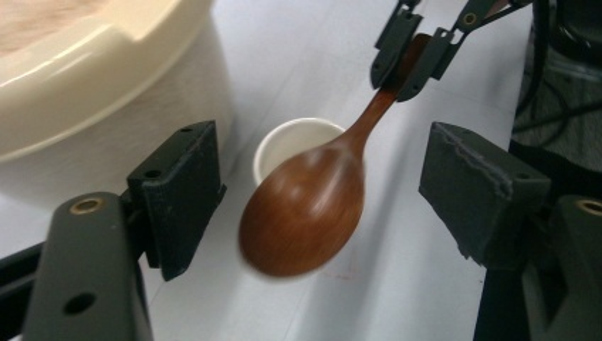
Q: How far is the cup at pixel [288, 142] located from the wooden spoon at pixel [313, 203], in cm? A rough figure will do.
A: approx 9 centimetres
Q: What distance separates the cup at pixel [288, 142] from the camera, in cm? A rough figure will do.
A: 19 centimetres.
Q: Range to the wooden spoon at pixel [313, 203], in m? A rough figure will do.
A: Maybe 0.11 metres.
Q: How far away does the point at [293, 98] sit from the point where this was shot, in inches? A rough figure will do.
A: Approximately 11 inches.
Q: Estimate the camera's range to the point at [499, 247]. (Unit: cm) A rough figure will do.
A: Around 8 centimetres.
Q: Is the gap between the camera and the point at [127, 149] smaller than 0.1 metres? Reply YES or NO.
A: NO
